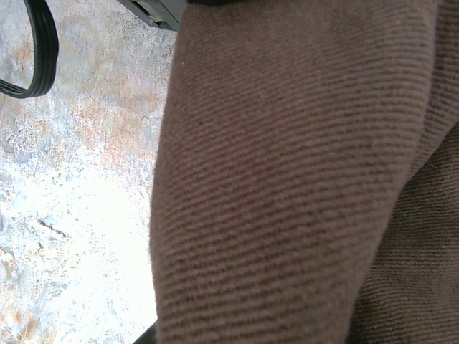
To aim at the pants at 287,179, where should the TCP go, across and up or down?
1) right 0.8 cm and up 5.1 cm
2) right 0.8 cm and down 5.1 cm
Answer:
1)
